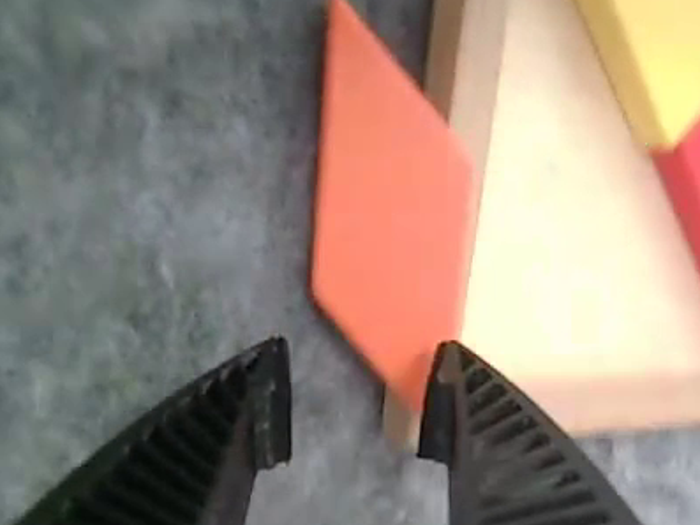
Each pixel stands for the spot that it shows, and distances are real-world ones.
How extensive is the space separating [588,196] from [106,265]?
3.98 inches

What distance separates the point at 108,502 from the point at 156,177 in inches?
2.01

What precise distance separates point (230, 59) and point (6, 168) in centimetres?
3.7

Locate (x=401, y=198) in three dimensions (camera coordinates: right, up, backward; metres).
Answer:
(0.009, 0.011, -0.133)

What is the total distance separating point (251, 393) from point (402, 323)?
37 mm

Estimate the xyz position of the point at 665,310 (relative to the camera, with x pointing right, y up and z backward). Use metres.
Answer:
(0.075, -0.011, -0.188)

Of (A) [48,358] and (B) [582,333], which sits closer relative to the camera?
(A) [48,358]

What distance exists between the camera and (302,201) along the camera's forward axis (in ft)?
0.45

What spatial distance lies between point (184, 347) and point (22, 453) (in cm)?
2.8

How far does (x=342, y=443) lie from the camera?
149 millimetres

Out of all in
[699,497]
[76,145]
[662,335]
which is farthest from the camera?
[699,497]

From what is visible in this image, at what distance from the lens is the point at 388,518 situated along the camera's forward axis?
0.16 meters

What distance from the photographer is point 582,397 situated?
174 mm

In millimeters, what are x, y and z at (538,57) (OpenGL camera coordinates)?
(37, 40, -154)

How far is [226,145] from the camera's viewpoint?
127mm

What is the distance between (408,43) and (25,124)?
67 millimetres

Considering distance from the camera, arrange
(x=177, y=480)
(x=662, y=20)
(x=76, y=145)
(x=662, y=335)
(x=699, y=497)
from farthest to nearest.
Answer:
(x=699, y=497) → (x=662, y=335) → (x=662, y=20) → (x=76, y=145) → (x=177, y=480)

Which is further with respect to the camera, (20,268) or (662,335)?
(662,335)

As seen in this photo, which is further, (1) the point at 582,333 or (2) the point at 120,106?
(1) the point at 582,333

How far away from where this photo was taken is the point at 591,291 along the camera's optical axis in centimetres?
17.5

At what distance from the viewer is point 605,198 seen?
172 mm

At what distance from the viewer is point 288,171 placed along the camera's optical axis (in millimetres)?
133

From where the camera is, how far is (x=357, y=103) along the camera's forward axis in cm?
12.9
